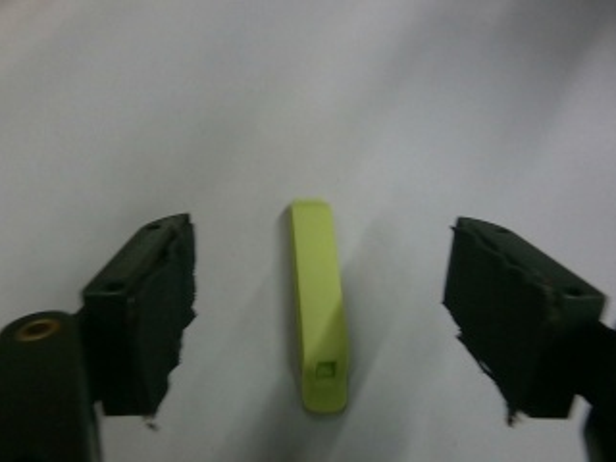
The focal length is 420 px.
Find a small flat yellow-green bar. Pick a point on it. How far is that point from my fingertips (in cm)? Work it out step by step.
Where the fingertips would meet: pixel (318, 258), depth ≈ 11.4 cm
Small flat yellow-green bar: pixel (318, 308), depth ≈ 12.2 cm
Forward = object depth − fingertip depth = 12.2 − 11.4 = 0.8 cm
Right of the fingertips ≈ 0.1 cm
Down from the fingertips ≈ 1.5 cm
Straight-line distance = √(forward² + right² + down²) = √(0.8² + 0.1² + 1.5²) = 1.7 cm
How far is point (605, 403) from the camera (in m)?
0.062
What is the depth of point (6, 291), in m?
0.128
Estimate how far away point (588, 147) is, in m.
0.168
